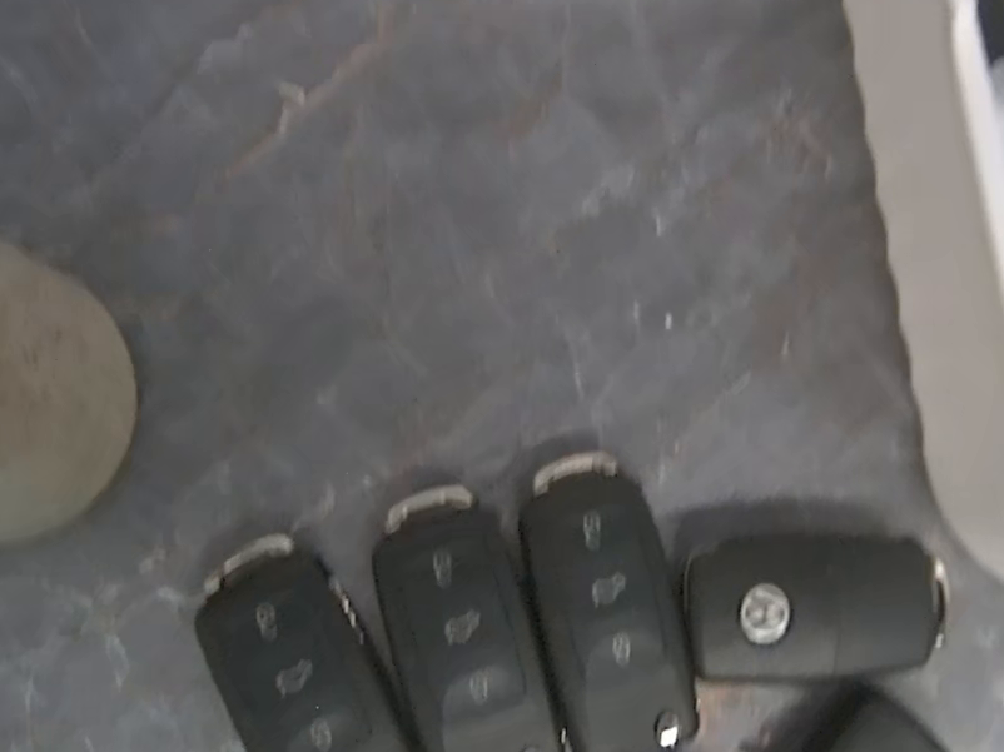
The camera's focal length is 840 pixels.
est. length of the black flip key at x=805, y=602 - 65mm
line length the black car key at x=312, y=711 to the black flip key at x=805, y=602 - 117mm
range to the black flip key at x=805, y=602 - 202mm
